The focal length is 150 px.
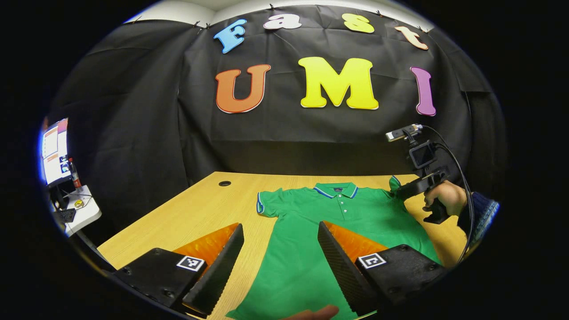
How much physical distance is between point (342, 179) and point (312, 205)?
0.278m

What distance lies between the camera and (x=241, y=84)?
56.8cm

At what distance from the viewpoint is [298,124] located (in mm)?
580

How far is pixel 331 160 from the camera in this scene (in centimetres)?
60.6

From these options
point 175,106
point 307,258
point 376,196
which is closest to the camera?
point 307,258

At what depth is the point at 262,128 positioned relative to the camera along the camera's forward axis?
1.994 ft

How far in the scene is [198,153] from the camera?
0.690 metres

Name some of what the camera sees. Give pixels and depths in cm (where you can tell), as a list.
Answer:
- wooden table (195,209): 36.8 cm
- sleeve (394,182)
- green polo shirt (302,237): 26.8 cm
- monitor (54,151)
- side desk (79,215)

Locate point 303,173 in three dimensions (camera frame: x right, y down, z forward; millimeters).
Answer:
(94, 62, 647)

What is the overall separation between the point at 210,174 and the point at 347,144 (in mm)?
728

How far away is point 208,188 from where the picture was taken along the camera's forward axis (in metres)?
0.525

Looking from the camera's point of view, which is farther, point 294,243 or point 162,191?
point 162,191

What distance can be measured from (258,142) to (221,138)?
0.647 ft

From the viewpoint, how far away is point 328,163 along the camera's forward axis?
2.011 feet

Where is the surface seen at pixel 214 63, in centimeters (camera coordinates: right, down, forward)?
(-38.0, -61.3, 53.7)

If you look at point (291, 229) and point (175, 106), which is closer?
point (291, 229)

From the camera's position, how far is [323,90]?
52.0 cm

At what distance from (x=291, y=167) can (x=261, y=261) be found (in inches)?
19.03
